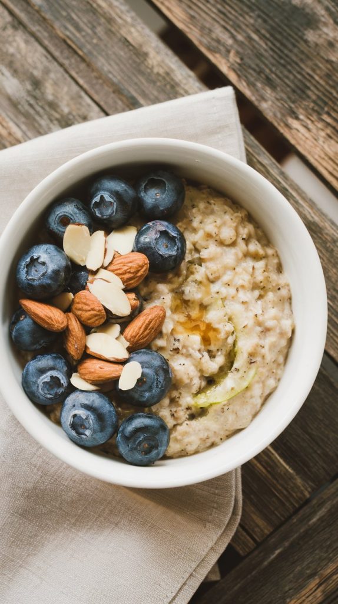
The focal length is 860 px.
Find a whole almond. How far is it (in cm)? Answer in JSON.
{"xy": [145, 327], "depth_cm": 33.1}
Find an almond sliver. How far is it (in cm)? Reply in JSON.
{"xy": [110, 297], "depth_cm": 33.2}
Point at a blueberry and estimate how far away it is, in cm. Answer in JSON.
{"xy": [88, 418], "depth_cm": 32.4}
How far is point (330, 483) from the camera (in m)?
0.421
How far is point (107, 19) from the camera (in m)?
0.416
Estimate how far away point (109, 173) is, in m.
0.350
